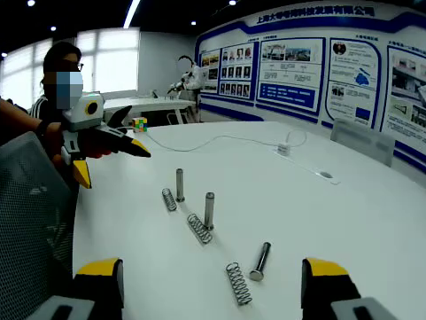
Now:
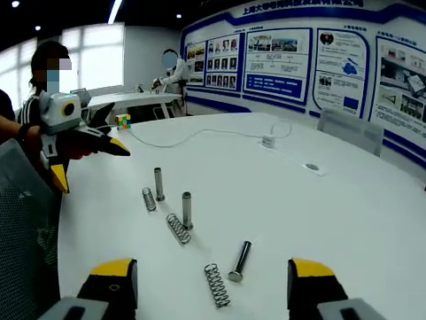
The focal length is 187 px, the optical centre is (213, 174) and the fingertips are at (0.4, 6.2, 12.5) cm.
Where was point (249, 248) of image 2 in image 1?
[269, 249]
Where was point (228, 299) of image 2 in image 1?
[250, 297]
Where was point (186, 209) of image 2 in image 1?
[208, 210]
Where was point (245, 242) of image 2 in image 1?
[265, 243]
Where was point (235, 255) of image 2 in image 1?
[255, 255]
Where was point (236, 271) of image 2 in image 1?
[258, 270]
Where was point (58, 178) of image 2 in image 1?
[80, 173]
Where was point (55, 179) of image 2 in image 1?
[76, 174]
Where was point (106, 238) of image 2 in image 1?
[125, 236]
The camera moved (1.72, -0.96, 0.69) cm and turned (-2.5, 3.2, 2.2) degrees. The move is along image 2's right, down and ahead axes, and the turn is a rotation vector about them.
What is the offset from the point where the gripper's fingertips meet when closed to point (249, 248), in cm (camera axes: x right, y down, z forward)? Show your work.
Match in image 1: (269, 249)
Lens distortion: too large to triangulate
Depth by eye ≈ 22.6 cm
Right of the camera ≈ 4.7 cm
Down from the camera ≈ 9.6 cm
Offset = (right, down, depth) - fingertips = (4.7, 9.6, 22.6) - (0.4, 6.2, 12.5) = (4.3, 3.4, 10.1) cm
Between the fingers? no
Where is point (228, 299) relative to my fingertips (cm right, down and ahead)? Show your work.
Match in image 1: (250, 297)
Lens distortion: large, but it has little effect on this depth
With the camera's turn undone = (250, 297) rotated by (2.5, -3.2, -2.2) degrees = (243, 283)
Shift in y = 283 - 299 = -16 px
Pixels from centre = 283 - 174 = 109 px
Depth = (focal length · move down - pixels from centre · move ahead) / shift = (187 · (-0.96) - 109 · 0.69) / (-16) = (-179.52 - 75.21) / (-16) = -254.73 / (-16) = 15.9 cm
Right of the camera ≈ 1.6 cm
Down from the camera ≈ 12.7 cm
Offset = (right, down, depth) - fingertips = (1.6, 12.7, 15.9) - (0.4, 6.2, 12.5) = (1.2, 6.5, 3.4) cm
Between the fingers? no
